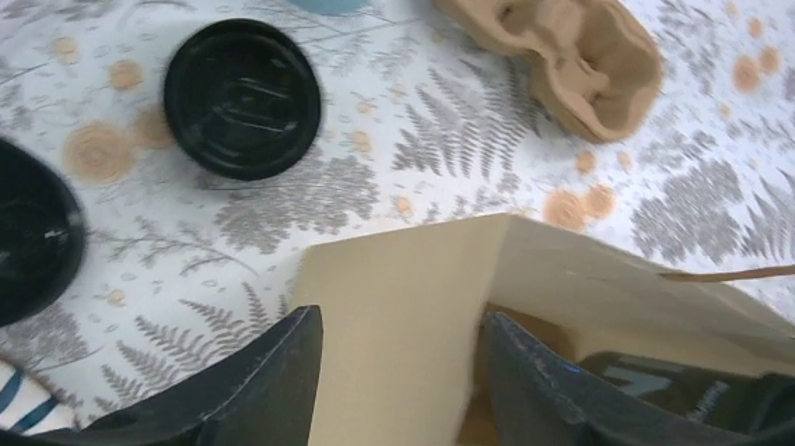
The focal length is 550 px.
Q: Which half of the frame is the worse place to drop a tool that must not touch the black lid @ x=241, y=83, left or right?
A: Left
Q: To tow the black lid toward the nearer side edge of the picture, do you pull it right?
A: No
